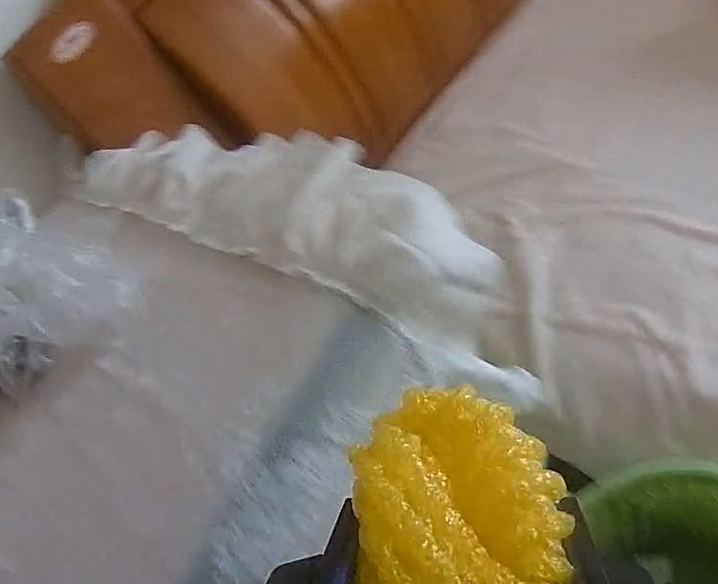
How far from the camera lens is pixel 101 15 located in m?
0.609

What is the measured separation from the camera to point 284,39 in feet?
2.438

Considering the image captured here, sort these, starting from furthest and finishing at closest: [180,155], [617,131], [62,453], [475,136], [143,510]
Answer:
[475,136] → [617,131] → [180,155] → [62,453] → [143,510]

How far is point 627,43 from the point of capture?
2.882ft

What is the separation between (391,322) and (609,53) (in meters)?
0.803

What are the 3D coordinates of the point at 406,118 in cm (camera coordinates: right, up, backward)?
(7.1, 28.5, -93.1)

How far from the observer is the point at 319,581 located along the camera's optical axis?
8.7 cm

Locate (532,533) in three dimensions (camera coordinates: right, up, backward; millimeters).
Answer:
(31, -43, -95)

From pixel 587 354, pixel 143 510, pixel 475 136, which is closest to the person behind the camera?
pixel 143 510

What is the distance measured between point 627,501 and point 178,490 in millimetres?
404

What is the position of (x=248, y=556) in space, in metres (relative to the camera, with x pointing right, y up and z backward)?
(-0.060, -0.132, -0.274)

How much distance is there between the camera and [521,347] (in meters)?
0.618

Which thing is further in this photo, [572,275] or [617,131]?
[617,131]

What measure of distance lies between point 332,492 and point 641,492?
0.331 meters

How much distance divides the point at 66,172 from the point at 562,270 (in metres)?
0.623

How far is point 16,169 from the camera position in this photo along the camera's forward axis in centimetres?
67.2

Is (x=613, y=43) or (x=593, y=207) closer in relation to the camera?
(x=593, y=207)

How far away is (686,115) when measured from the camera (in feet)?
2.386

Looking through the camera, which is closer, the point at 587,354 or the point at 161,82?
the point at 587,354

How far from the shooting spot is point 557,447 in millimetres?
579

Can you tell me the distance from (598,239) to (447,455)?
0.606m

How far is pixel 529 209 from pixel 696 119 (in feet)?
0.978

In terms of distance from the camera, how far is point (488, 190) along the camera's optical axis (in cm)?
77.5
